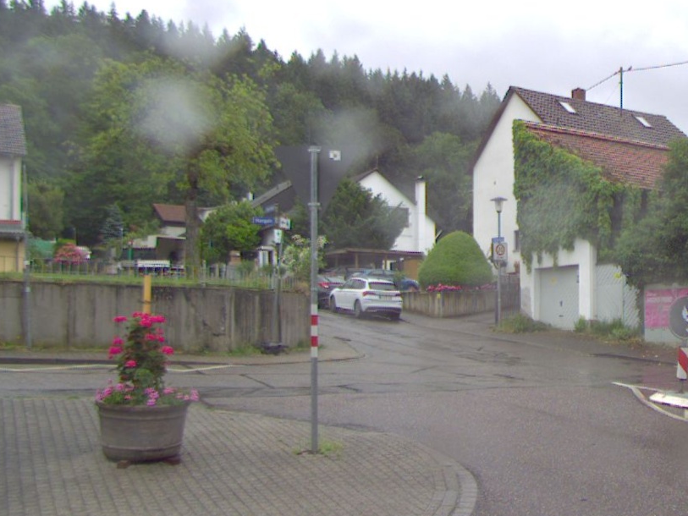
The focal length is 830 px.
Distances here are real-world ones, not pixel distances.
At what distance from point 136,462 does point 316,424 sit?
1.78 metres

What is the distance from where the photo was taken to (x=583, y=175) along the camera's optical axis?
25877 mm

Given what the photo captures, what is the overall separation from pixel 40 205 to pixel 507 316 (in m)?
63.8

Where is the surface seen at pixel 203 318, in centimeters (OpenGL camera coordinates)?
(-276, -122, -1802)

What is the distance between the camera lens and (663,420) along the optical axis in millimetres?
12351

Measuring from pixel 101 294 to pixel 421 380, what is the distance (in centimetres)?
696

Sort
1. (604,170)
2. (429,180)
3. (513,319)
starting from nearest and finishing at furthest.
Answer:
1. (604,170)
2. (513,319)
3. (429,180)

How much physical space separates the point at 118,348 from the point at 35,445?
1.07m

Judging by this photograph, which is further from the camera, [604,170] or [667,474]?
[604,170]

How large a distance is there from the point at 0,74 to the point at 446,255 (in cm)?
2947

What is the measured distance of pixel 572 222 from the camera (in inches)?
1038

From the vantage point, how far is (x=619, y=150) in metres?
29.6

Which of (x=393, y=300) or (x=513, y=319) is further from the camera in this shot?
(x=393, y=300)

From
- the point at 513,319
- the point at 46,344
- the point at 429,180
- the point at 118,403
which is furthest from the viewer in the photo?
the point at 429,180

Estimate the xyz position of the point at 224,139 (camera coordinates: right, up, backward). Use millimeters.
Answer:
(-3376, 3326, -26365)

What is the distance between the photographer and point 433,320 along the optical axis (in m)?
30.7

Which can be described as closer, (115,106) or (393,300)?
(115,106)

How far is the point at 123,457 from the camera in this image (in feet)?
25.7

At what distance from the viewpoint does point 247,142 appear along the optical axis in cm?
2641

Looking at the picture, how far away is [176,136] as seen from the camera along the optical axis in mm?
24104

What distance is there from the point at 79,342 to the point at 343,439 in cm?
1001

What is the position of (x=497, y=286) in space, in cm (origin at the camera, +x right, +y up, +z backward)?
(632, -109, -3401)

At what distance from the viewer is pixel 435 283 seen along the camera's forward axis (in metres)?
33.5
